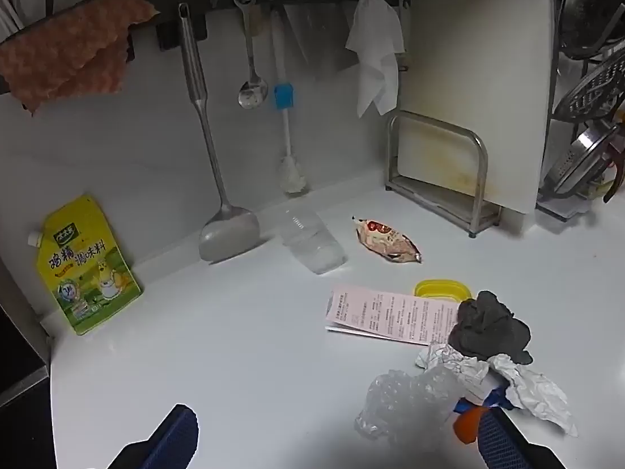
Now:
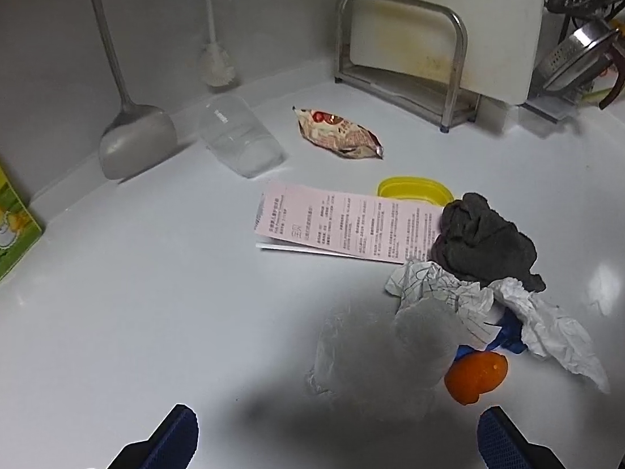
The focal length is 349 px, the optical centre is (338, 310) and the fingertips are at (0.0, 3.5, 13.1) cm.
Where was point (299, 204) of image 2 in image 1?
[357, 300]
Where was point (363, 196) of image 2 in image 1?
[403, 295]
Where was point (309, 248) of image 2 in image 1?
[363, 332]
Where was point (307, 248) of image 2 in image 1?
[362, 331]
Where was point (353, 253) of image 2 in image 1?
[394, 337]
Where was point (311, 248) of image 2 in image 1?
[364, 332]
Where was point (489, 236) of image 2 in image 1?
[491, 325]
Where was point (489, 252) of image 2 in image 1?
[490, 336]
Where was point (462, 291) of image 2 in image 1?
[463, 363]
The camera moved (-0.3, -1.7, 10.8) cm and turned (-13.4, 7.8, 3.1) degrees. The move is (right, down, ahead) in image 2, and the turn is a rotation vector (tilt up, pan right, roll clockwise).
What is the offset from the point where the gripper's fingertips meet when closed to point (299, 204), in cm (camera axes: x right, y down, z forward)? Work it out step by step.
Match in image 1: (357, 300)
Lens distortion: too large to triangulate
Depth ≈ 26.1 cm
Right of the camera ≈ -3.0 cm
Down from the camera ≈ -8.2 cm
From the fingertips = (right, down, depth) - fingertips = (-3.0, -8.2, 26.1) - (0.0, 3.5, 13.1) = (-3.0, -11.7, 13.0) cm
Between the fingers? no
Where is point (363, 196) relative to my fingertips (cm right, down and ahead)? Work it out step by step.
Match in image 1: (403, 295)
Lens distortion: too large to triangulate
Depth ≈ 27.8 cm
Right of the camera ≈ 2.1 cm
Down from the camera ≈ -9.5 cm
From the fingertips = (right, down, depth) - fingertips = (2.1, -9.5, 27.8) - (0.0, 3.5, 13.1) = (2.1, -13.0, 14.7) cm
Between the fingers? no
